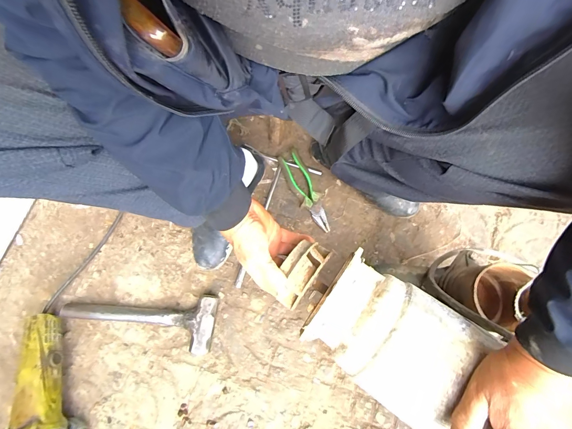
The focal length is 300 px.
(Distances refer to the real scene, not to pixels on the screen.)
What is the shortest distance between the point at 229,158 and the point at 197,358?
1.426ft

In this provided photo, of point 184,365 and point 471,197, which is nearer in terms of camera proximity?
point 471,197

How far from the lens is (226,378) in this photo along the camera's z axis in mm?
576

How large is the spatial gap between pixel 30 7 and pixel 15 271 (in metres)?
0.655

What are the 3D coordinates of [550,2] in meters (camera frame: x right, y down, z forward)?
(0.135, -0.108, 0.152)

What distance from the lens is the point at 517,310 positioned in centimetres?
41.4

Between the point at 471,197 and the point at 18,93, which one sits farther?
the point at 471,197

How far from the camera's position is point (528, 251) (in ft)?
2.067

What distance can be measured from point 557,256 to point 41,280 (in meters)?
0.835

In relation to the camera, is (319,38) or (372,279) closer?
(319,38)

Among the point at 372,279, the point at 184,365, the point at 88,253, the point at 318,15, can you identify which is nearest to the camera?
the point at 318,15

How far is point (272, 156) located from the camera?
2.277 feet

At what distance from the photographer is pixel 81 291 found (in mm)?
619

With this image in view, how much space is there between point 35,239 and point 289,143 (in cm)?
59.7

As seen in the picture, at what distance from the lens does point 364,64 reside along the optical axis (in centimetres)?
26.0

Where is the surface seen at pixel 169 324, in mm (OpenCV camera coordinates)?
(-227, 214, 582)

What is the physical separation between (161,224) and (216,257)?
0.160 metres

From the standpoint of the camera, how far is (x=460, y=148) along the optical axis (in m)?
0.314

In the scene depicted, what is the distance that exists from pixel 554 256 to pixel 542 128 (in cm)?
11.5

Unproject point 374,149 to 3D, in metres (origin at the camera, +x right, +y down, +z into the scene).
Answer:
(0.142, -0.103, 0.477)

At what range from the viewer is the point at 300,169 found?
0.653 m

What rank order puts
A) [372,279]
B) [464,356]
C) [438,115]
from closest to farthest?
[438,115]
[464,356]
[372,279]

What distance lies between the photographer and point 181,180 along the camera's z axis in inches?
12.58
